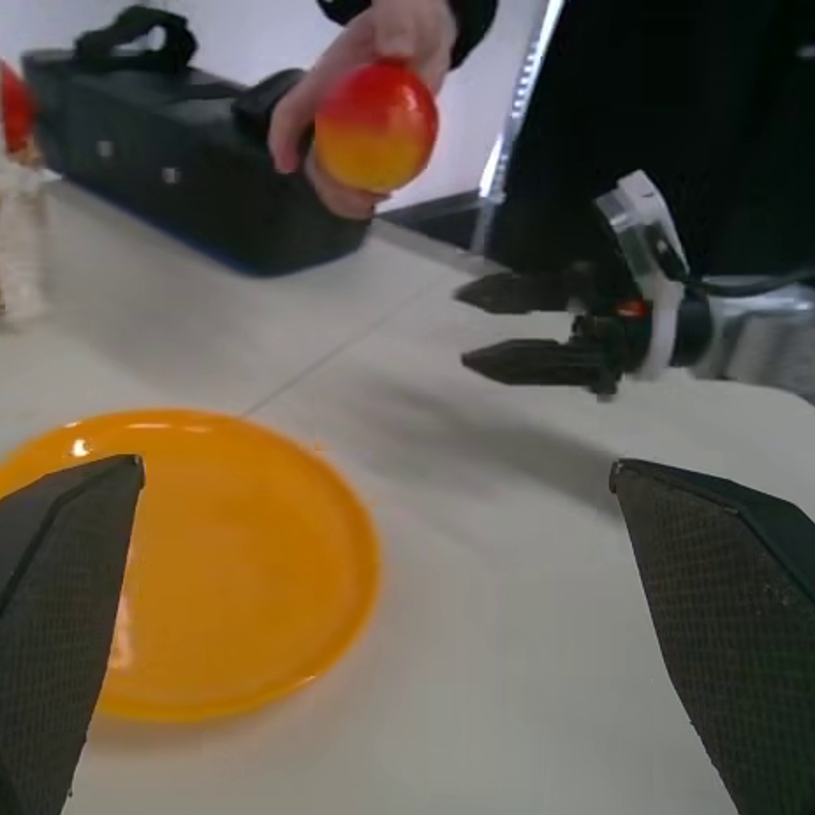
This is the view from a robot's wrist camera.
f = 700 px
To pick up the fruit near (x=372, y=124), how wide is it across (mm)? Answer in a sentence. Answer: Measured across, the fruit near (x=372, y=124) comes to 70 millimetres.
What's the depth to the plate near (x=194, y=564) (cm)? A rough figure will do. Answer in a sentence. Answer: From the lens, the plate near (x=194, y=564) is about 33 centimetres away.
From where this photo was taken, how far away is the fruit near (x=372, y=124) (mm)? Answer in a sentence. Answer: The camera is separated from the fruit near (x=372, y=124) by 377 millimetres.
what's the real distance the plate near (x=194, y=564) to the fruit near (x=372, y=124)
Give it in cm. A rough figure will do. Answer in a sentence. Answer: distance from the plate near (x=194, y=564) to the fruit near (x=372, y=124) is roughly 25 centimetres
